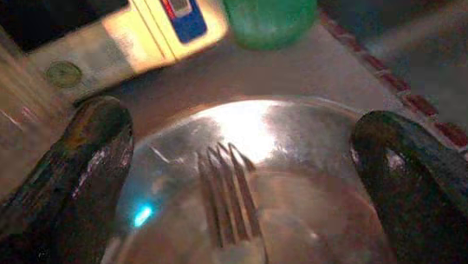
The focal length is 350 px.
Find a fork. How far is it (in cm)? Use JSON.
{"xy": [234, 239], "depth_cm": 16.2}
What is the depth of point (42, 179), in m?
0.066
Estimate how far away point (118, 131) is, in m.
0.087
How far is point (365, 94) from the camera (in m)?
0.196
